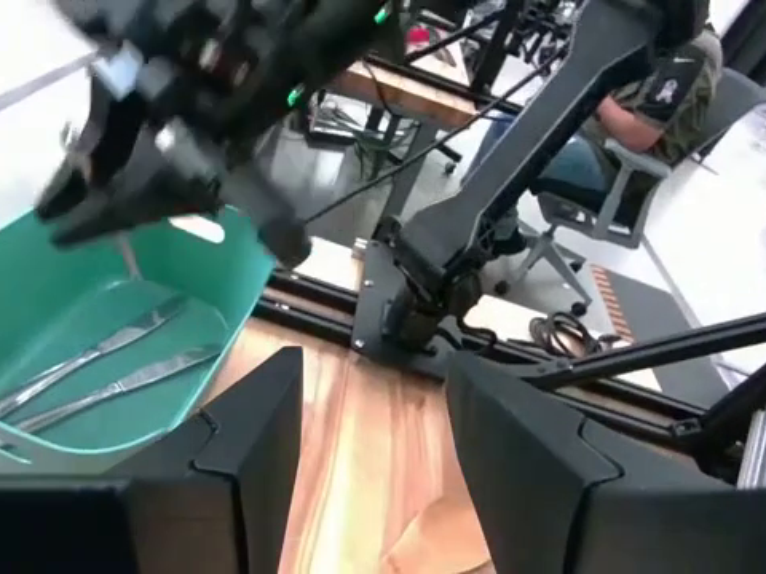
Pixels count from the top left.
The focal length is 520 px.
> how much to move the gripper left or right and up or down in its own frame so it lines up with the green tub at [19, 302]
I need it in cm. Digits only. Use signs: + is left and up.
[26.7, -9.7]
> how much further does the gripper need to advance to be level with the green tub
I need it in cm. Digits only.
29.7
